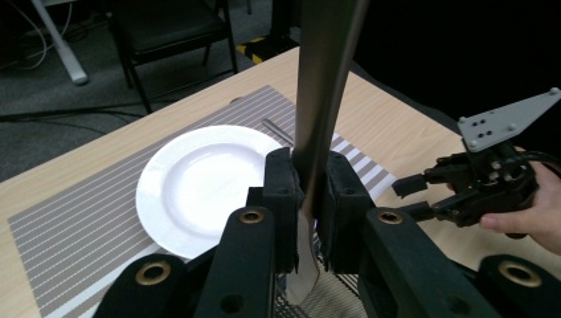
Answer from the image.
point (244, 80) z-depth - 580 mm
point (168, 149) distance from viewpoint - 410 mm
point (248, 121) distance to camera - 504 mm
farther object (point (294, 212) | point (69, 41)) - point (69, 41)
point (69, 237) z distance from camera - 355 mm
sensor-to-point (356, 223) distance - 79 mm
